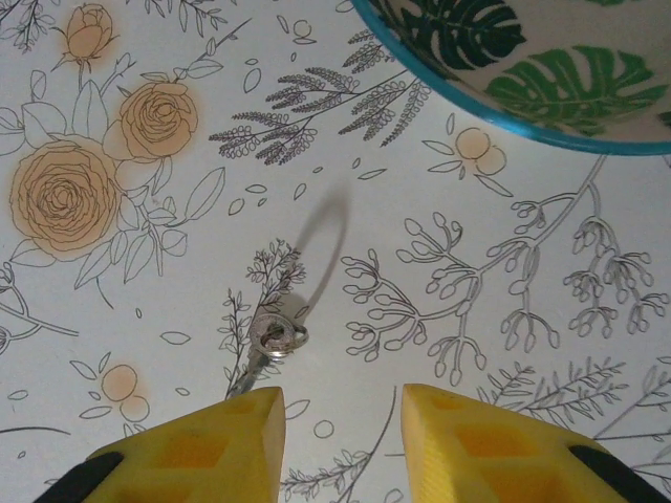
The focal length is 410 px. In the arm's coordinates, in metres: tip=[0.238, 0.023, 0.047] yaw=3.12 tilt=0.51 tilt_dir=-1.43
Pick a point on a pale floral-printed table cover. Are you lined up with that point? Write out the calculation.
Pale floral-printed table cover: at (157, 262)
Spot straight below the gripper: (352, 371)
Error right in the picture ≈ -0.063 m
Error up in the picture ≈ 0.036 m
Picture right, in the arm's axes = (cos(yaw), sin(yaw)) = (cos(3.12), sin(3.12)) = (-1.000, 0.022)
Picture up, in the arm's axes = (-sin(yaw), cos(yaw)) = (-0.022, -1.000)
Move = error right × picture right + error up × picture up = -0.063 × (-1.000, 0.022) + 0.036 × (-0.022, -1.000) = (0.062, -0.037) m
Goal = tip + move = (0.238, 0.023) + (0.062, -0.037) = (0.300, -0.014) m
Distance to move = √(0.062² + (-0.037)²) = 0.072 m
Lined up (within 0.02 m)? 0.072 ≥ 0.02, so no
